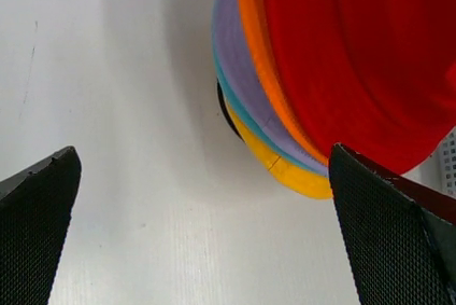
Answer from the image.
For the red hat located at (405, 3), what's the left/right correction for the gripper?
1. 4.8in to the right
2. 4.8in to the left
1.
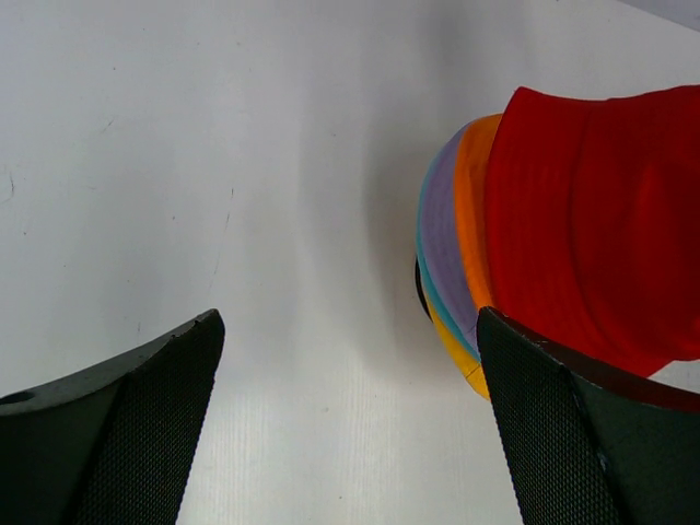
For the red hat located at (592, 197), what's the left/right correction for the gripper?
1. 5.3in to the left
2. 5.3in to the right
2.
